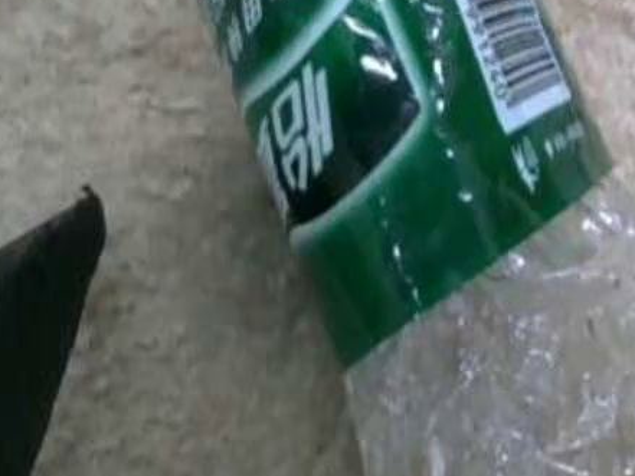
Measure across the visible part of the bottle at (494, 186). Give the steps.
Physical size ~ 4.9 cm
Edge pixels: (297, 251), (605, 150)
Size in pixels = sqrt((605 - 297)**2 + (251 - 150)**2) = 324 px
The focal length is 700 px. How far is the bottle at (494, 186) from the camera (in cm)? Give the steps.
Distance from the camera = focal length * physical size / size in pixels = 700 * 4.9 / 324 = 10.6 cm
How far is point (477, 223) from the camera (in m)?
0.10
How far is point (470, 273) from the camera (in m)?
0.10
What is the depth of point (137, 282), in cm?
14.6
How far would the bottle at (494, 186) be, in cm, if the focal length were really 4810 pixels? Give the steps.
Distance from the camera = focal length * physical size / size in pixels = 4810 * 4.9 / 324 = 72.7 cm
